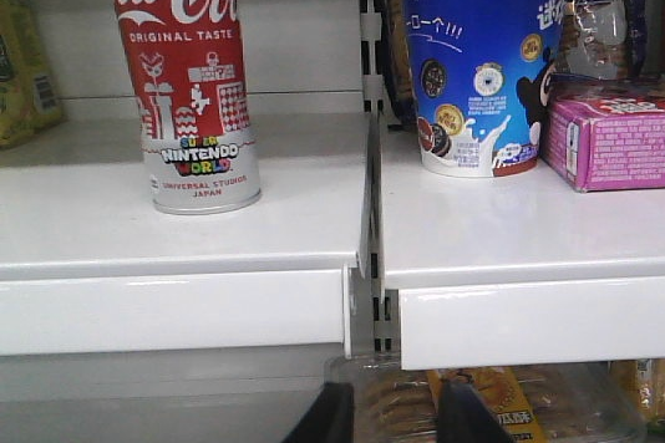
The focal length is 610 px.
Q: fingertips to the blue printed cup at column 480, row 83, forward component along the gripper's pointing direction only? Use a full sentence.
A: Only counting the approach direction, the blue printed cup at column 480, row 83 is forward of the fingertip plane by 223 mm.
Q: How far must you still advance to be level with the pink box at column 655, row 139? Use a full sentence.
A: The gripper's remaining advance to be level with the pink box at column 655, row 139 is 189 mm.
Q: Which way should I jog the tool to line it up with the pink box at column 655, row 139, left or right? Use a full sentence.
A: With the gripper as reference, the pink box at column 655, row 139 sits to the right.
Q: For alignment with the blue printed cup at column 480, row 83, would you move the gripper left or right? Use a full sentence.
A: In the photo, the blue printed cup at column 480, row 83 is found to the right of the gripper.
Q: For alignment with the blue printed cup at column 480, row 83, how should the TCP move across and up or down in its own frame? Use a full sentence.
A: The in-plane displacement from the gripper axis to the blue printed cup at column 480, row 83 amounts to 44 mm right and 50 mm up.
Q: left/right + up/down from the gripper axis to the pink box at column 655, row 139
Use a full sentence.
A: The sideways and vertical offset from the gripper's axis to the pink box at column 655, row 139 is 122 mm right and 27 mm up.
